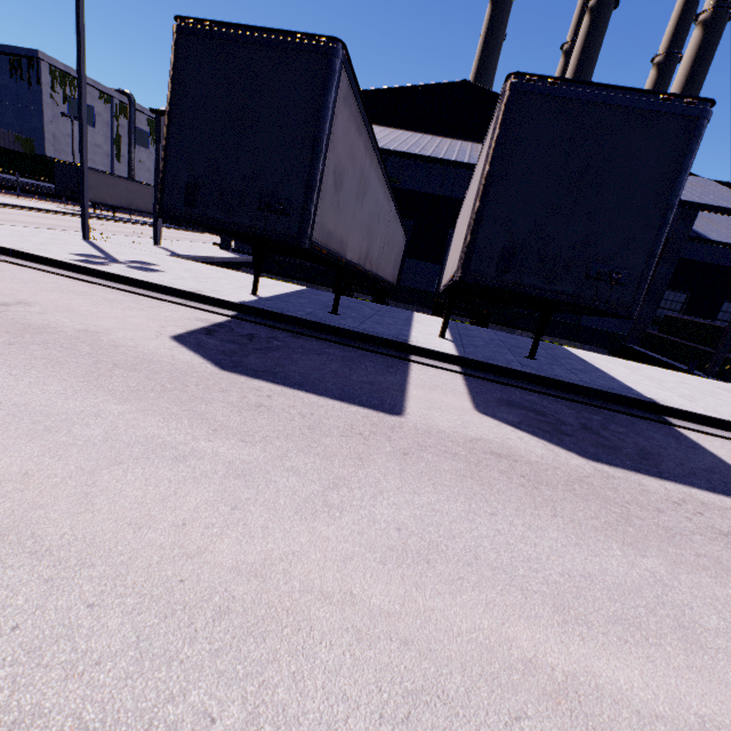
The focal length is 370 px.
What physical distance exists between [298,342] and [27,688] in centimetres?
598

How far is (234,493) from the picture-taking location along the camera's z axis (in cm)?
280

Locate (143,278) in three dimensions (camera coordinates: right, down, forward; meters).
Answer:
(-5.29, -2.08, 8.70)

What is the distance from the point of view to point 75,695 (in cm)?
150

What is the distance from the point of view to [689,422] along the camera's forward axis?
7.08 m

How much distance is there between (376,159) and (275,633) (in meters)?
9.32

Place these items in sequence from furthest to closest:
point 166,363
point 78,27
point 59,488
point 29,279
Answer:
point 78,27 > point 29,279 > point 166,363 > point 59,488

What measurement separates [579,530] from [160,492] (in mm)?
3471

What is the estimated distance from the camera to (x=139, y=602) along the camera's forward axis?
74.7 inches

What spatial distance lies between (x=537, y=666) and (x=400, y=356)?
576 cm

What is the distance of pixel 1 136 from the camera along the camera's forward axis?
4212 cm

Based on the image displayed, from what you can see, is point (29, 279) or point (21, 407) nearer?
point (21, 407)

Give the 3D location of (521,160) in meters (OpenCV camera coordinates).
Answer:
(2.20, -2.90, 5.16)

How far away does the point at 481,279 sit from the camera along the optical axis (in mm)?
5516

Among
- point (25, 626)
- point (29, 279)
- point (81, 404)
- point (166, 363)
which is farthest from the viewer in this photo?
point (29, 279)

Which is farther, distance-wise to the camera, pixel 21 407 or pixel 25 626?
pixel 21 407

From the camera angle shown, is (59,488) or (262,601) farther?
(59,488)

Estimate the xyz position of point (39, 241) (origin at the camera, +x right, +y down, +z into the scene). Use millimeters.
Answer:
(-9835, -3738, 11023)

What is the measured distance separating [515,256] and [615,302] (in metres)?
1.55

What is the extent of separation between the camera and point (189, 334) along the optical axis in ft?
20.7

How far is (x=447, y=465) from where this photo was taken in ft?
12.6

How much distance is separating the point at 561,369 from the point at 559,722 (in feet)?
25.4

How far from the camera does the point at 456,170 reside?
19000mm
